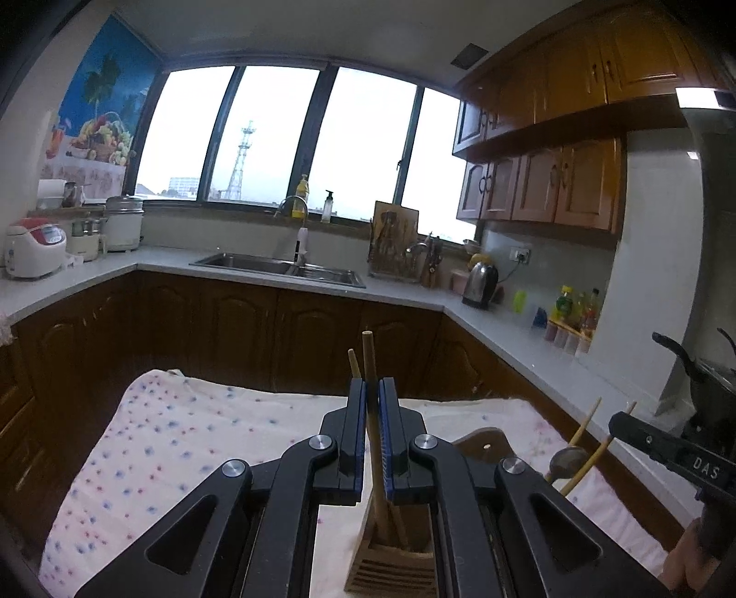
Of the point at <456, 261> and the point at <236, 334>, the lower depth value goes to the point at <236, 334>.
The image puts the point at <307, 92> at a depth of 1.34 meters.
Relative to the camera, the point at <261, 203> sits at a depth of 1.48 meters.
